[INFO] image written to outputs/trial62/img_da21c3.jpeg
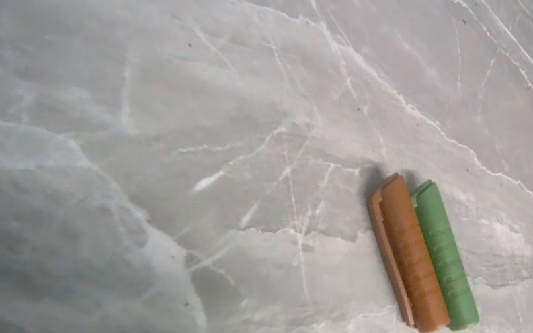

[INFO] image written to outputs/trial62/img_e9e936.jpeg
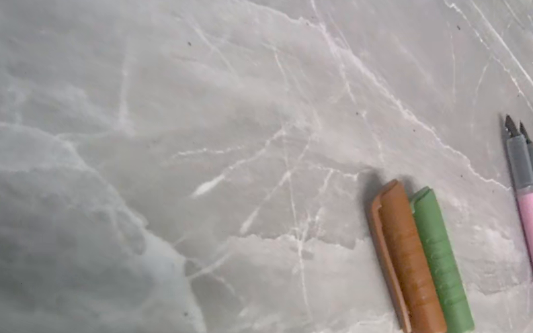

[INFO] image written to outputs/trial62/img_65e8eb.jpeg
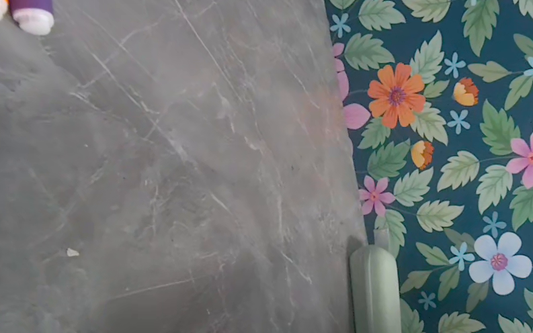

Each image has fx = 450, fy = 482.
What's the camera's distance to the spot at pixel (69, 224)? 243mm or so.
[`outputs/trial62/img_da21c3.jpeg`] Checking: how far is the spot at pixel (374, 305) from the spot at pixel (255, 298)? Just about 46mm.
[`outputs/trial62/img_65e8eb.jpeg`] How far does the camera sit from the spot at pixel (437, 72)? The depth is 640mm.
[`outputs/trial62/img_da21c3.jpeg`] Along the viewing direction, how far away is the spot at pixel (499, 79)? Somewhere near 244mm.
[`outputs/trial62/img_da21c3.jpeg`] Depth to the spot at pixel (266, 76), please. Approximately 169mm.
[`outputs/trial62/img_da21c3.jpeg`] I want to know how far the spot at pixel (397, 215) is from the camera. Maybe 162mm.
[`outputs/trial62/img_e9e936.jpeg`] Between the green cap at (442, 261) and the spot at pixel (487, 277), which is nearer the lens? The green cap at (442, 261), by the look of it.
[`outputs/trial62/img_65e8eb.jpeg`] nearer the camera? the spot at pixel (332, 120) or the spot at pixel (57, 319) The nearer one is the spot at pixel (57, 319).
